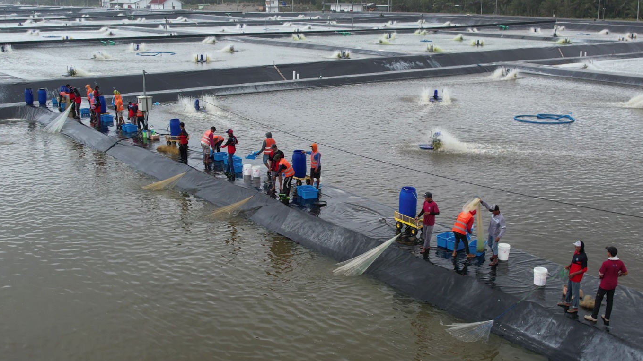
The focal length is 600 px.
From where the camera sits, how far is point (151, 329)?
11.2m

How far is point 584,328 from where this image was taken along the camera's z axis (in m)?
10.1

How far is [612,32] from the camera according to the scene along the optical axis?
75288 mm

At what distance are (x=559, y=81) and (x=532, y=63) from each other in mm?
6802

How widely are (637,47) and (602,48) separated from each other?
13.5ft

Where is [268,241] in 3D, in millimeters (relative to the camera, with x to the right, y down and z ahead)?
(-1317, 1534, 15150)

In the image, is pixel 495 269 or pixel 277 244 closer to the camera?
pixel 495 269

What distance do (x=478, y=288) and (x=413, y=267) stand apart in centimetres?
155

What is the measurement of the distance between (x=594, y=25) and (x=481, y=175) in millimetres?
69364

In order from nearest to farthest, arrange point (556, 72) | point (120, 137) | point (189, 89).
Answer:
point (120, 137) → point (189, 89) → point (556, 72)

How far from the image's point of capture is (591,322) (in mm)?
10101

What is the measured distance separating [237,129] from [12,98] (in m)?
14.6

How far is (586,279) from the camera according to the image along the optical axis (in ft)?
38.6

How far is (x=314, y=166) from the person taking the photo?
16307 mm

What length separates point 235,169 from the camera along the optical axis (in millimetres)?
18868

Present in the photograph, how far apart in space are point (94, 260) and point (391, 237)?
22.4 feet

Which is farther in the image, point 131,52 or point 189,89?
point 131,52

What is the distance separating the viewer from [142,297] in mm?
12256

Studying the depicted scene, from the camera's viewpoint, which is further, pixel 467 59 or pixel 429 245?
pixel 467 59

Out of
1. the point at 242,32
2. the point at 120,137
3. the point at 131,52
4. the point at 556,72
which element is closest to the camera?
the point at 120,137

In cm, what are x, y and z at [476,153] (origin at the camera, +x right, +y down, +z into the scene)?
(556, -96, 2172)

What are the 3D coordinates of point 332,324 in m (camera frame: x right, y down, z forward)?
(0.21, 2.70, 11.36)

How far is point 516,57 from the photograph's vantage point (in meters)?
49.2
